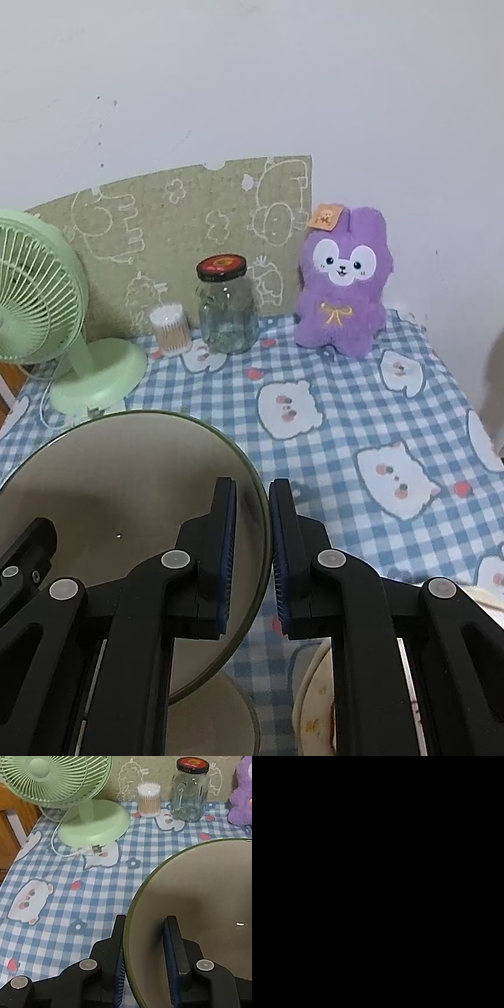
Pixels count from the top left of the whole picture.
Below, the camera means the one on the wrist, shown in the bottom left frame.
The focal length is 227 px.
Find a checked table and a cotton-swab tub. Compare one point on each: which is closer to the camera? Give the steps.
Checked table: pixel (68, 885), depth: about 40.1 cm
Cotton-swab tub: pixel (149, 799), depth: about 50.1 cm
Comparison: 40.1 < 50.1
Answer: checked table
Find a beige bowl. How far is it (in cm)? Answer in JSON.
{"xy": [245, 900], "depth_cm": 13.7}
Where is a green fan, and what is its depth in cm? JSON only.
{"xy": [53, 771], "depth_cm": 30.1}
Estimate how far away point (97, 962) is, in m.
0.080
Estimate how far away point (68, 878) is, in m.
0.415
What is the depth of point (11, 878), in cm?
41.3
